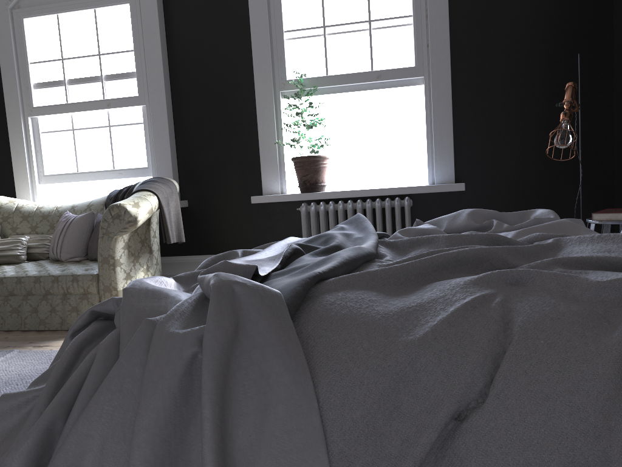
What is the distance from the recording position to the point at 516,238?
6.78 ft

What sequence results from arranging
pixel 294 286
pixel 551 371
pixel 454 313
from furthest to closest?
pixel 294 286 → pixel 454 313 → pixel 551 371

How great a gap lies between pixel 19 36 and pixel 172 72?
1709mm

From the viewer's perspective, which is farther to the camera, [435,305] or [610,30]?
[610,30]

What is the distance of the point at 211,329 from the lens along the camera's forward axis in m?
1.17

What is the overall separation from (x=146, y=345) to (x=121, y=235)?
2.94m

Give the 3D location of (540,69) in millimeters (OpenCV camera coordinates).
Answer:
(2066, -1568, 4841)

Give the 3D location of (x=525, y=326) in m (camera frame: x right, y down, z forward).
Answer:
(0.48, 0.18, 1.21)

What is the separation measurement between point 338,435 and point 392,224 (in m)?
4.24

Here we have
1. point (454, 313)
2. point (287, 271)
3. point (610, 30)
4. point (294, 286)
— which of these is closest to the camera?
point (454, 313)

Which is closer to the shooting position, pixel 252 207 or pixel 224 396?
pixel 224 396

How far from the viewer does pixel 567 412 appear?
3.50 feet

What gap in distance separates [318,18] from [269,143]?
1.25 meters

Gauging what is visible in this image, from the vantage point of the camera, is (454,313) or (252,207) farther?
(252,207)

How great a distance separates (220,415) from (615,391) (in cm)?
80

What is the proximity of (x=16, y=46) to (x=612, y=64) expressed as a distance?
5.87m

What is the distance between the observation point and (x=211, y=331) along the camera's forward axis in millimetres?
1171

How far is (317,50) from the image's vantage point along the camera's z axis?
5.11 metres

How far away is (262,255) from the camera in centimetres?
222

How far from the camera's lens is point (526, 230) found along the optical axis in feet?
6.83

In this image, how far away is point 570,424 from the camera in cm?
106

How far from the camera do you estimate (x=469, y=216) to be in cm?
241

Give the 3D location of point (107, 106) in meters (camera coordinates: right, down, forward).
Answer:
(-2.10, -1.42, 5.56)
